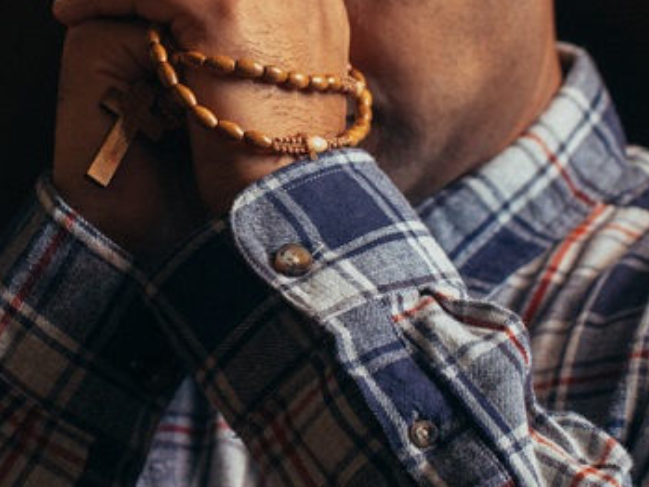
Q1. Is the shirt cuff located at <307, 292> small enough across to fit a 70 mm opening? Return a boolean.
A1. False

Q2. What is the length of the wooden crucifix at its widest or tallest, whichever is longer, in millimeters? Just the number.
A2. 40

Q3. For my lab report, what is the width of the wooden crucifix, in millimeters? Just the number.
A3. 24

Q4. Find the depth of the wooden crucifix. I need it in millimeters. Just the number.
A4. 995

